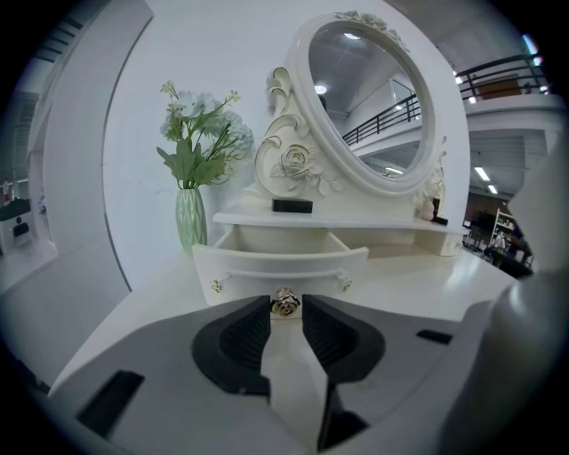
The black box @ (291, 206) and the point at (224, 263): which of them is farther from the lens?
The black box @ (291, 206)
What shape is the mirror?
Oval
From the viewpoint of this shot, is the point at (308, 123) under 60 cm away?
Yes
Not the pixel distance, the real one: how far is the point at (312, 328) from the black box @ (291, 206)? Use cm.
About 16.3 cm
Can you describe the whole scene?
A gripper with black fingertips is in front of a white dressing table, close to the knob of a drawer that is pulled open. An ornate framed mirror with carved flowers stands on the table, and a green vase of pale flowers is to the left. A large indoor space with ceiling lights and an upper level can be seen behind it.
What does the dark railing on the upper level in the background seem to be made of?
Metal
